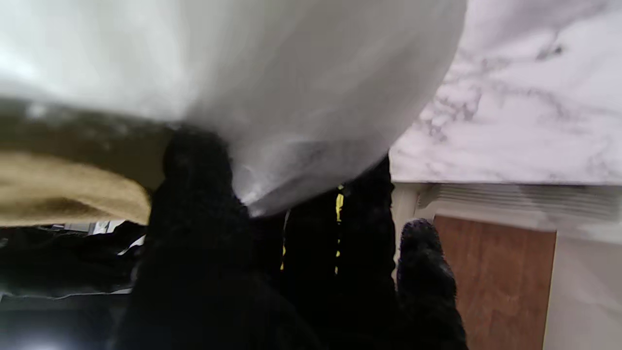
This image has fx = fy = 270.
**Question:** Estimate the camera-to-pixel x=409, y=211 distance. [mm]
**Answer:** Around 506 millimeters

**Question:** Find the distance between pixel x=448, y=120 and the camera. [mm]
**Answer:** Around 233 millimeters

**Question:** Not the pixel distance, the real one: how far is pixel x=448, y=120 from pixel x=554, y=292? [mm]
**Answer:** Around 300 millimeters

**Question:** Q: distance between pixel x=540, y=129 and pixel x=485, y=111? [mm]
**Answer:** Around 56 millimeters

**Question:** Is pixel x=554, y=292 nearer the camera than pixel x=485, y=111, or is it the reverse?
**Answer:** Pixel x=485, y=111

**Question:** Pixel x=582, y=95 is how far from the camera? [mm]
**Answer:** Around 165 millimeters

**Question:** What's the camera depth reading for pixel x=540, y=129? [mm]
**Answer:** Around 218 millimeters

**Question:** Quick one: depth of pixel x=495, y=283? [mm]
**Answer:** Around 385 millimeters

